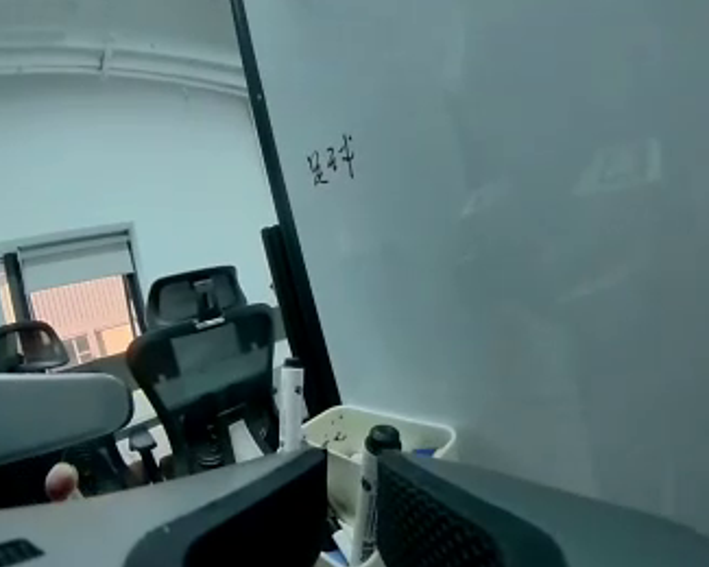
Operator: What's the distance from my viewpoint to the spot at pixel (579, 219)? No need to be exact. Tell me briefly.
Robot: Looks like 128 millimetres.
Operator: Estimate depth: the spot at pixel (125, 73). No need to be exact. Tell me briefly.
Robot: Around 1706 millimetres.
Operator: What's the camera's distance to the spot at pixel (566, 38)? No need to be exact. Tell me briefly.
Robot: Approximately 111 millimetres.
